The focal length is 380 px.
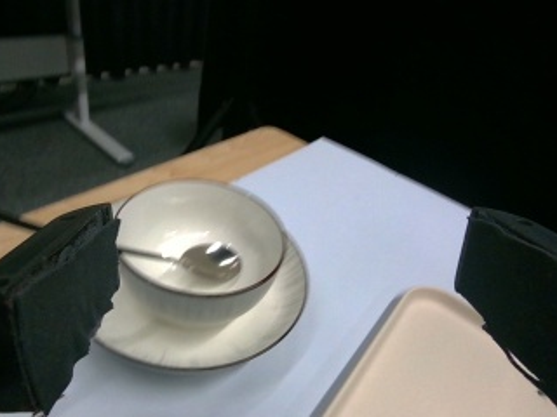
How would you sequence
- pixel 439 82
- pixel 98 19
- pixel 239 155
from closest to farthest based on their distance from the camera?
pixel 239 155 < pixel 439 82 < pixel 98 19

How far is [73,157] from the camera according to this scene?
4.876 ft

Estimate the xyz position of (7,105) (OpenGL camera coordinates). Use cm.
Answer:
(-124.8, 47.8, -164.7)

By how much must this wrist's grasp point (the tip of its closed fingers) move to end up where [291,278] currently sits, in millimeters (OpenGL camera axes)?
(8, -48, -185)

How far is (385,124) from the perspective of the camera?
1.082 meters

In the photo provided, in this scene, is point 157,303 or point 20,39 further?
point 20,39

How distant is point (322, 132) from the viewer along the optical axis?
126.9 cm

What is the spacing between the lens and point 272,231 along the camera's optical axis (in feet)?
0.903

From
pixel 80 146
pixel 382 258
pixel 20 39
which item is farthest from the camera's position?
pixel 80 146

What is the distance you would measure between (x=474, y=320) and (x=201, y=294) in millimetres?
252

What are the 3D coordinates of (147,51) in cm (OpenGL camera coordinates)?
(-80.9, 96.8, -226.4)

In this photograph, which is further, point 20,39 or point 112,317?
point 20,39

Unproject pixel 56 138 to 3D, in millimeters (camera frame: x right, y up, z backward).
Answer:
(-961, 305, -1565)

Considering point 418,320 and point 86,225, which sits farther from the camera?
point 418,320

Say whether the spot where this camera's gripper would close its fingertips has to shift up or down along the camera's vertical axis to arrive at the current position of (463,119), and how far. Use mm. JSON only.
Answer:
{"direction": "up", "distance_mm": 221}

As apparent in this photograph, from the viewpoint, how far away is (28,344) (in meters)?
0.057

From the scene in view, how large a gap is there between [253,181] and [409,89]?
2.365 feet

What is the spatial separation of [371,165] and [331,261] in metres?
0.231

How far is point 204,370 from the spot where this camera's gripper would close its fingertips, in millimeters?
143

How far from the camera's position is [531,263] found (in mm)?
76

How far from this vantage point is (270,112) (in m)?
1.450

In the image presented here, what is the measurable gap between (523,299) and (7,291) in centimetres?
9.2

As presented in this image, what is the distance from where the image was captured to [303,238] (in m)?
0.386

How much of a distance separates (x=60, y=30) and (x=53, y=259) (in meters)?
1.916

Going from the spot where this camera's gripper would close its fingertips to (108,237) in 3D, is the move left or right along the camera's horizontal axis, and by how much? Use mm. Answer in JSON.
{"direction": "left", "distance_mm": 40}

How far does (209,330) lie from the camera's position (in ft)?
0.831

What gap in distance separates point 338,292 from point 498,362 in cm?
13.4
